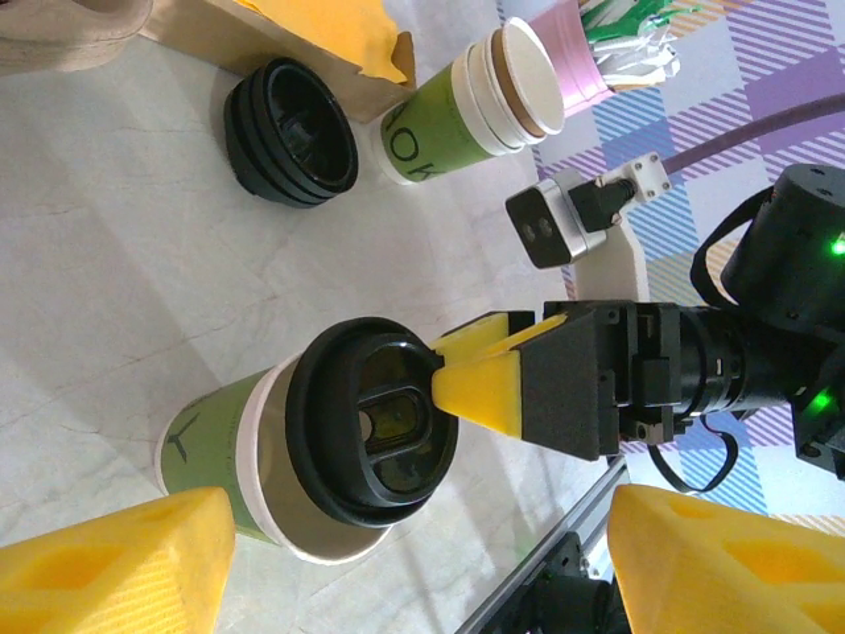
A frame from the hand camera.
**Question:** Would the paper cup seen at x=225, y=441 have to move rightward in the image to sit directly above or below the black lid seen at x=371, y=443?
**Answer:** Yes.

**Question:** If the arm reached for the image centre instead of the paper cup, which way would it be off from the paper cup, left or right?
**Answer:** Right.

